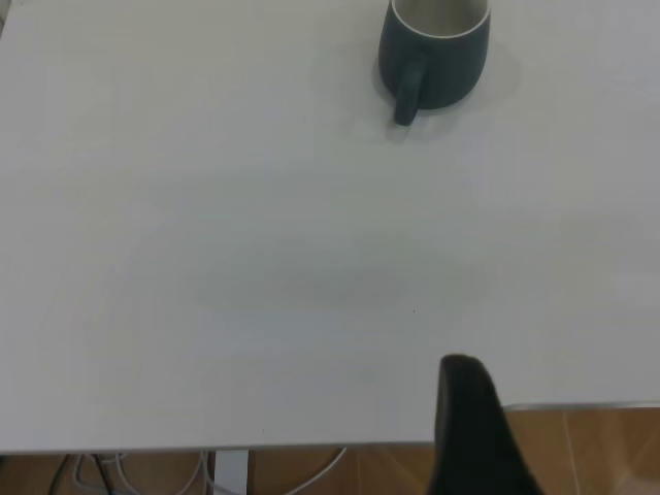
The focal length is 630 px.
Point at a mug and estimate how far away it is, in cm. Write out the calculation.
Pixel: (434, 40)
Edges: (378, 62), (484, 62)
Span in pixels = 484 − 378 = 106 px
Physical span ≈ 8.5 cm
Distance = focal length × physical span / span in pixels = 630 × 8.5 / 106 = 50.5 cm
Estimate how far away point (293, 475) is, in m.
1.060
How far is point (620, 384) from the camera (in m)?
0.429
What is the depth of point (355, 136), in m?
0.509
